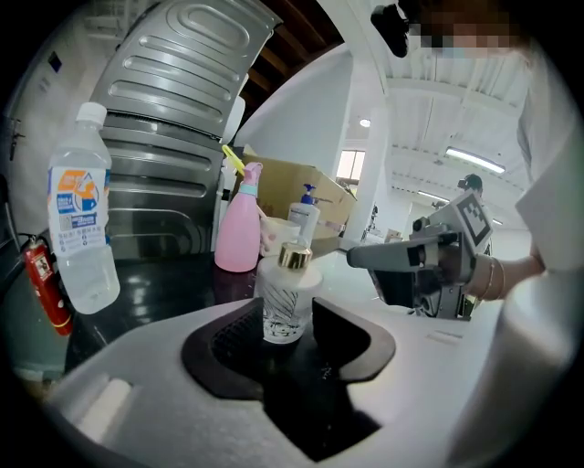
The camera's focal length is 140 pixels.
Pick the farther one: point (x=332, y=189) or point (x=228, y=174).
point (x=228, y=174)
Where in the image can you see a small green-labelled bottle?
not visible
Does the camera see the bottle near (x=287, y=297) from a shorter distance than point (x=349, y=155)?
yes
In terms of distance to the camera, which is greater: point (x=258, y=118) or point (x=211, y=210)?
point (x=258, y=118)
